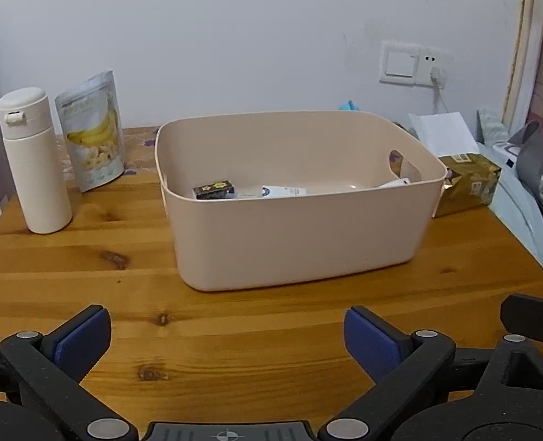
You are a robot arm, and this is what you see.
distance camera point (228, 412)
Report lengths in centimeters. Digits only. -> 29.3
depth check: point (24, 315) beyond point (529, 235)? -> no
Assess if point (524, 344) is at a larger distance from the camera than point (150, 280). -> no
